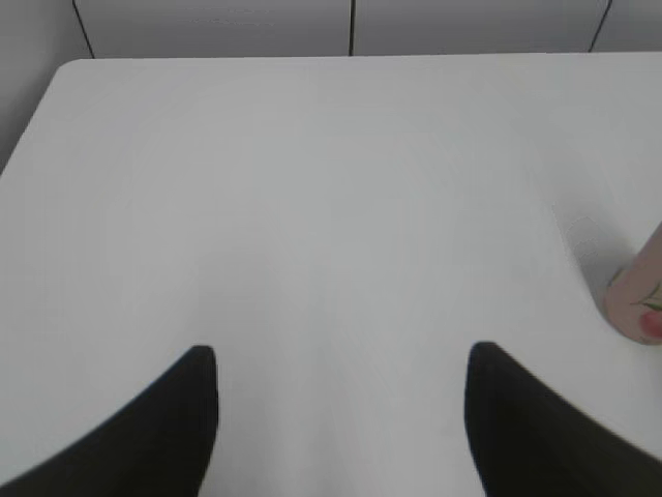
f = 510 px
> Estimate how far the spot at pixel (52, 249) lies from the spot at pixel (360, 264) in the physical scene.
27.8 centimeters
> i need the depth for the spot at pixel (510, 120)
61.0 centimeters
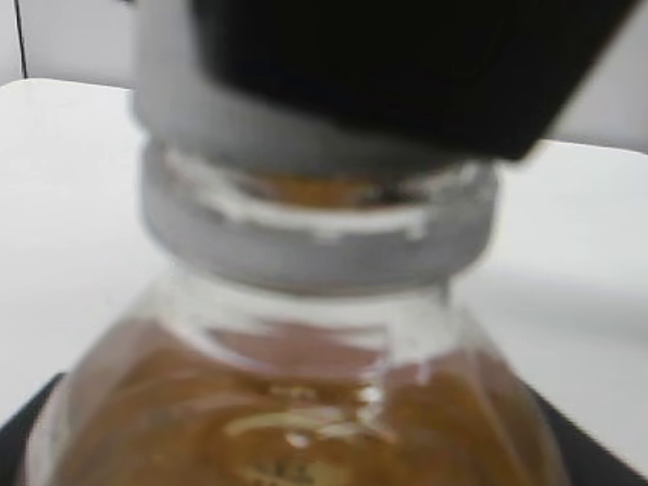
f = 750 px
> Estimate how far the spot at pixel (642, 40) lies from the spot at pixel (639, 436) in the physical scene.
37.7 centimeters
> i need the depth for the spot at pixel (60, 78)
71.1 centimeters
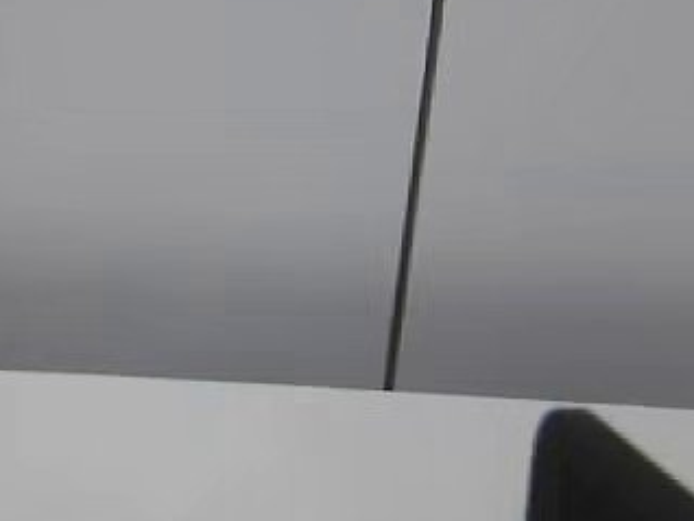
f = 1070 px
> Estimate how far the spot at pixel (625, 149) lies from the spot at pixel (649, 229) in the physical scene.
5.1 centimeters
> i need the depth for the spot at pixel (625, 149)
58.0 centimeters
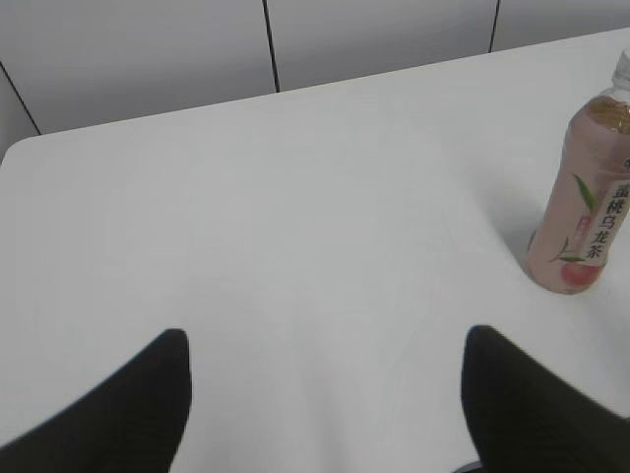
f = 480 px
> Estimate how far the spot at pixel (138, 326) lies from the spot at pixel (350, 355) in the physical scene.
19.4 centimeters
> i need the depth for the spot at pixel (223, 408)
37.7 centimeters
